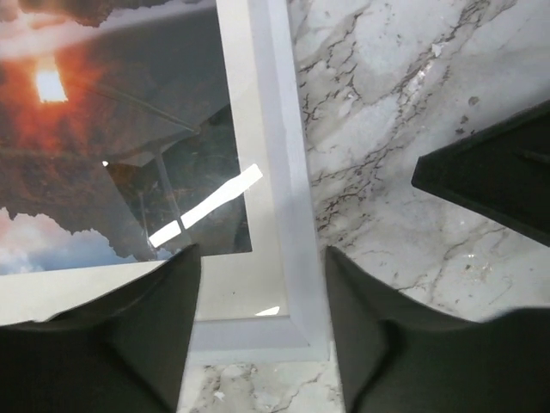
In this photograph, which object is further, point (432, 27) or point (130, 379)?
point (432, 27)

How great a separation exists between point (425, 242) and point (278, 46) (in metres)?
0.155

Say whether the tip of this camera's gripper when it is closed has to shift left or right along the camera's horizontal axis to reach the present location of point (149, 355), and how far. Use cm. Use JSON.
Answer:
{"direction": "left", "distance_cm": 2.7}

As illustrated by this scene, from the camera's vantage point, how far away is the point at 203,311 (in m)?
0.242

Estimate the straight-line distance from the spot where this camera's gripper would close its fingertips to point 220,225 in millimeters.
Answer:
85

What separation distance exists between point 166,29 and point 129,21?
0.087 ft

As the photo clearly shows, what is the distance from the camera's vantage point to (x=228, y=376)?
0.821ft

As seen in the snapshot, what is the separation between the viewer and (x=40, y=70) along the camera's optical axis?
0.232 m

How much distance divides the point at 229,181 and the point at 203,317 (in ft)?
0.334

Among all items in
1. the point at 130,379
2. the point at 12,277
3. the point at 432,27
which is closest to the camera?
the point at 130,379

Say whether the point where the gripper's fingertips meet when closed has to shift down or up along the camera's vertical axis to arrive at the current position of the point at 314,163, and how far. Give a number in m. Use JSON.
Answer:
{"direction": "up", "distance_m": 0.049}

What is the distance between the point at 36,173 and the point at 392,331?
274 mm

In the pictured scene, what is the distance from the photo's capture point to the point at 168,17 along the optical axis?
8.39 inches

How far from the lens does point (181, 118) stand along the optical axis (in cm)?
22.0

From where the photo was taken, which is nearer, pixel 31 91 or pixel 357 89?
pixel 357 89

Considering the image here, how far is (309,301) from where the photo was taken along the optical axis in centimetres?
23.2

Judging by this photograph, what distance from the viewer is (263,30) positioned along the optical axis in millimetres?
213

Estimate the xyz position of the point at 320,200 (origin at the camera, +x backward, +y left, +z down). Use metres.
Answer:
(-0.222, -0.028, -0.007)

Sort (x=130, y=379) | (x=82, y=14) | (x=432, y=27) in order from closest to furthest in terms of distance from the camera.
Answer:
1. (x=130, y=379)
2. (x=432, y=27)
3. (x=82, y=14)

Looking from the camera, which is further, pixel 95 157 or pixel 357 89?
pixel 95 157

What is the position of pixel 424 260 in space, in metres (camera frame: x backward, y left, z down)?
(-0.216, -0.094, 0.032)

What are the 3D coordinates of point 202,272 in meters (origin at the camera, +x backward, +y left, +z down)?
(-0.234, 0.053, 0.043)

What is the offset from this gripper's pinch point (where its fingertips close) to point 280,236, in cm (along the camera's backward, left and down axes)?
(-7.9, -0.9, -0.2)

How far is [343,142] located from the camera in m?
0.215

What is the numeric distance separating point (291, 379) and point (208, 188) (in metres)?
0.149

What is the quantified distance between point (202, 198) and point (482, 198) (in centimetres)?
16.4

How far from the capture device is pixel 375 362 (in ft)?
0.236
